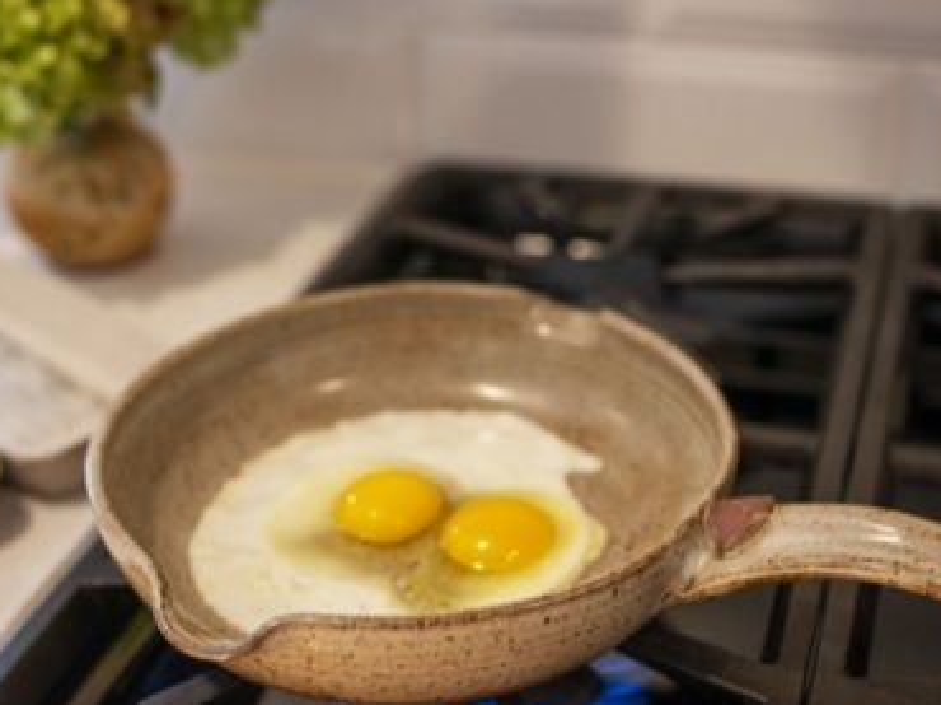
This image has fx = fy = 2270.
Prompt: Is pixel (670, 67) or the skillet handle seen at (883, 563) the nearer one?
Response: skillet handle seen at (883, 563)

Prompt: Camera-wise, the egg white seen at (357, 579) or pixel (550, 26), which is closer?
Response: egg white seen at (357, 579)

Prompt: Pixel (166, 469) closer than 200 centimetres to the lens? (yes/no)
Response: Yes.

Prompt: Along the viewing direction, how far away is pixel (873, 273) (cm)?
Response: 112.4

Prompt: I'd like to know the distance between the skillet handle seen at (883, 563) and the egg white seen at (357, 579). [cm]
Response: 21.3

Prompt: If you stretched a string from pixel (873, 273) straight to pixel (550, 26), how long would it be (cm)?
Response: 24.0

